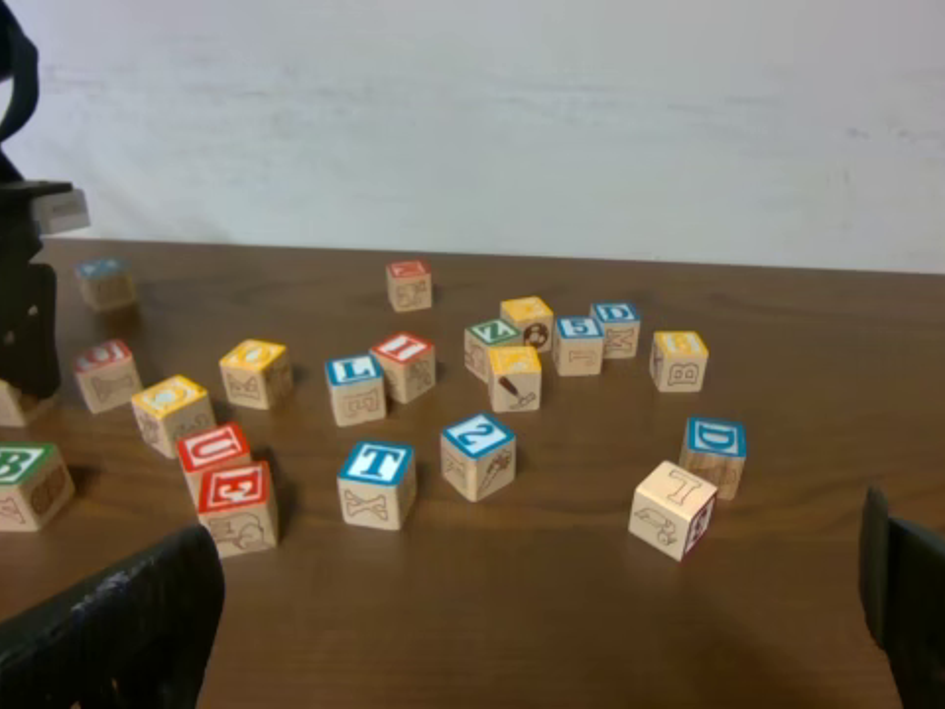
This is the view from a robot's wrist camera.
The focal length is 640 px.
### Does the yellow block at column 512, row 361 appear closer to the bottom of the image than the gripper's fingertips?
No.

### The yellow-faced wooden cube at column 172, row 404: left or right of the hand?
Left.

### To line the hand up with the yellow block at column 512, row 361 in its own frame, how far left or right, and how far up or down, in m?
0.016 metres left; 0.101 metres down.

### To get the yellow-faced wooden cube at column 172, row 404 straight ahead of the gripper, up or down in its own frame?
Down.

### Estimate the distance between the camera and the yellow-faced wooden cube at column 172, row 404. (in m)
0.346 metres.

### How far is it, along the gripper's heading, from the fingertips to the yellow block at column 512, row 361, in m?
0.290 metres.

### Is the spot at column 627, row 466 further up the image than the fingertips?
Yes.

